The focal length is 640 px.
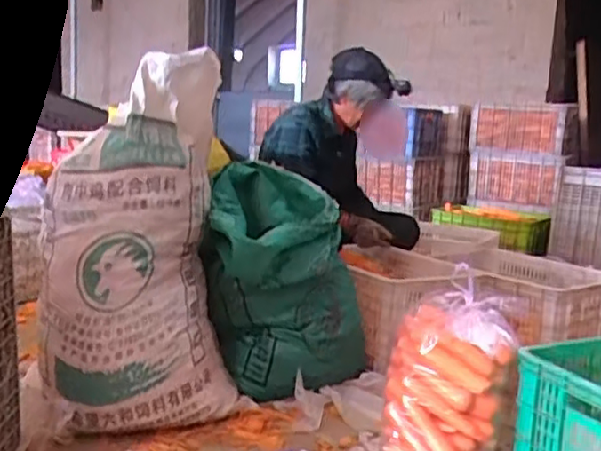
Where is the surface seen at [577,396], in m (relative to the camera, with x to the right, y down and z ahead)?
(0.477, 0.295, 1.107)

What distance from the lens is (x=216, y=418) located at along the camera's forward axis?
144.2 centimetres

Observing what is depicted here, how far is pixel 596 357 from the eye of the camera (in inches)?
51.35

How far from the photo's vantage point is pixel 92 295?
1283 millimetres

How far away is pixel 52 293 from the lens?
1322mm

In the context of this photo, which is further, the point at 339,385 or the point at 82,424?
the point at 339,385

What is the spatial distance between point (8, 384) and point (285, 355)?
587mm

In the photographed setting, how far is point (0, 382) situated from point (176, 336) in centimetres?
34.4

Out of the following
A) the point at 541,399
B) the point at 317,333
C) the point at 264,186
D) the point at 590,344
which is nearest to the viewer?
the point at 541,399

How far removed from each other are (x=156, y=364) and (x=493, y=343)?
0.68m

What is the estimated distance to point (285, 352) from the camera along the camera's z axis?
1494 mm

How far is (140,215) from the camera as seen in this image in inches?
52.12

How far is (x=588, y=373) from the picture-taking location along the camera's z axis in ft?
4.35

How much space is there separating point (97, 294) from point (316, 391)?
0.56 m

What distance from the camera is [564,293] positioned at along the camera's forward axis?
1.67m

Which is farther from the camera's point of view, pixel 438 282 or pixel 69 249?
pixel 438 282

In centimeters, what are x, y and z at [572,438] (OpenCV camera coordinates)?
(46.7, 36.5, 110.1)

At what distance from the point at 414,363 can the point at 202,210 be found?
1.874ft

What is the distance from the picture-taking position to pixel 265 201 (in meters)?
1.68

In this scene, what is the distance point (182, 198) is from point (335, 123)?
972 millimetres

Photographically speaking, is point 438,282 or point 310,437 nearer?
point 310,437

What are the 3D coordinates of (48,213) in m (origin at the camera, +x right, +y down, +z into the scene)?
(-0.536, -0.026, 1.367)

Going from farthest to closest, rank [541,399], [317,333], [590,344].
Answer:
[317,333] → [590,344] → [541,399]
